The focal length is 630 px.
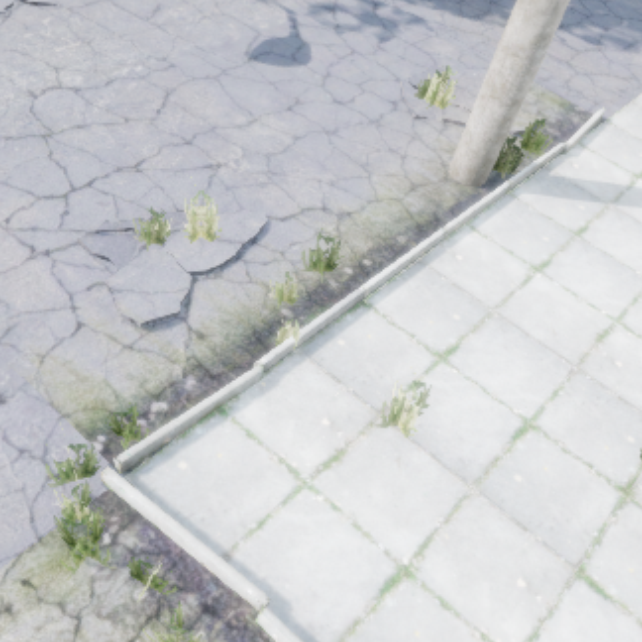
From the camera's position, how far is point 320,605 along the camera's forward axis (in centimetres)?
425

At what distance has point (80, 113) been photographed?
25.6 ft

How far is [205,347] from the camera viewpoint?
5692 mm

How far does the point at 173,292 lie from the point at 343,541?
9.33 feet

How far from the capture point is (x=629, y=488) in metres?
5.52

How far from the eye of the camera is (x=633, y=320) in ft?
23.5

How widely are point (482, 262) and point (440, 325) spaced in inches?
48.5

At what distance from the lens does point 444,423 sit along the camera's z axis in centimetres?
563

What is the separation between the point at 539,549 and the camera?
16.1 feet

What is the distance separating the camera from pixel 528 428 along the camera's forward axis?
5.77 meters

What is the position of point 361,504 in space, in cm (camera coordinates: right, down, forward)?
(32, 147, 488)

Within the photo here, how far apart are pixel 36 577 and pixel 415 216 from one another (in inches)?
219

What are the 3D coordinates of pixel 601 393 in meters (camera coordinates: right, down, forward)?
(2.72, 0.75, 6.27)

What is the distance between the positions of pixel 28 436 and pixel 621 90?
1053 cm

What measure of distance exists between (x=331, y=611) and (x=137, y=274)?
11.8 ft

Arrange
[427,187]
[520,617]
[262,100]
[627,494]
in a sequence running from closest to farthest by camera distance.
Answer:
1. [520,617]
2. [627,494]
3. [427,187]
4. [262,100]

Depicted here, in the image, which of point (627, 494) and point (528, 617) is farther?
point (627, 494)

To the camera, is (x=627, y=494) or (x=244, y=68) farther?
(x=244, y=68)

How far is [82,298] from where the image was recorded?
229 inches

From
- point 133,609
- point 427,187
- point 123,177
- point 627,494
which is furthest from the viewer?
point 427,187

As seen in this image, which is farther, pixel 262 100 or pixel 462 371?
pixel 262 100

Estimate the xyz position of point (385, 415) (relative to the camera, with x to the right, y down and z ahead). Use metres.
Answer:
(0.56, 0.86, 5.56)

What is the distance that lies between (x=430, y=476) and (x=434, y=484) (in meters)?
0.08
